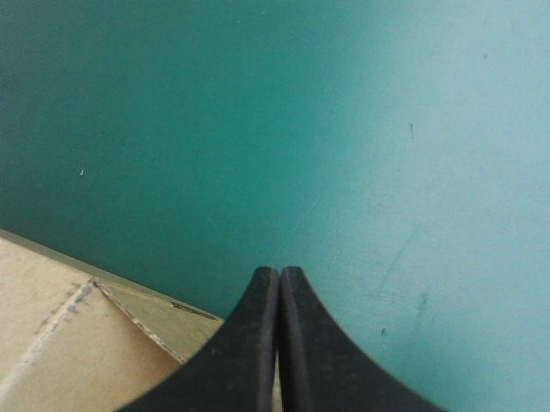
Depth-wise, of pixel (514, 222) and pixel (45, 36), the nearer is pixel (514, 222).
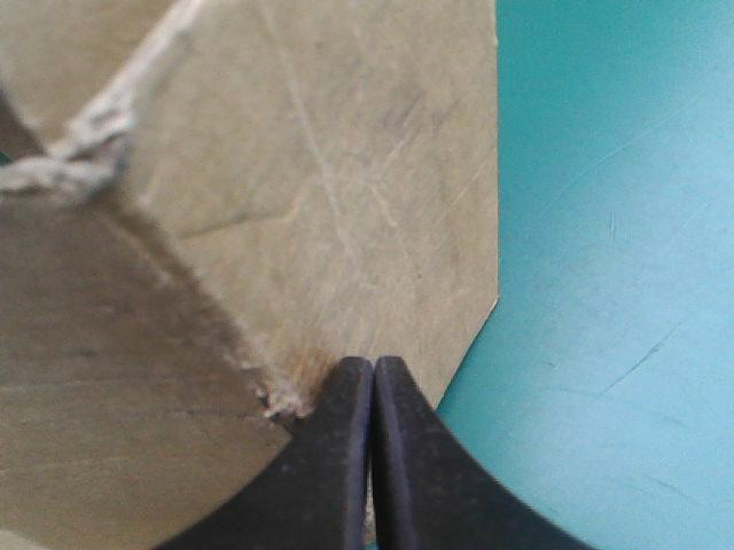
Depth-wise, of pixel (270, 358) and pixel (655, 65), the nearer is pixel (270, 358).
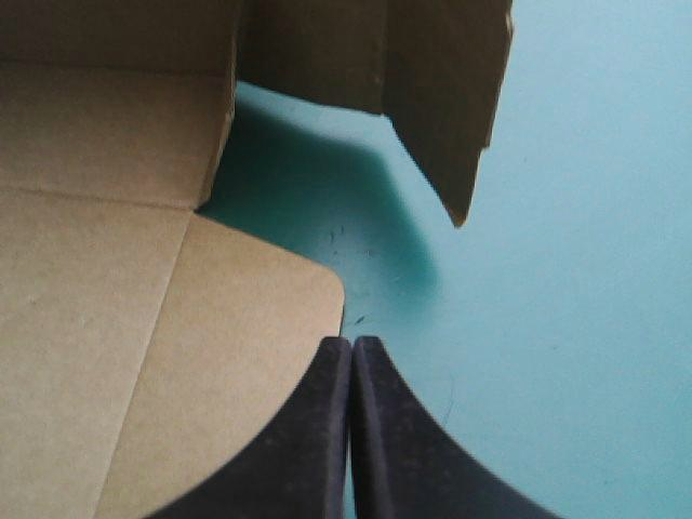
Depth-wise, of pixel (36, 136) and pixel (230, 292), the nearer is pixel (230, 292).
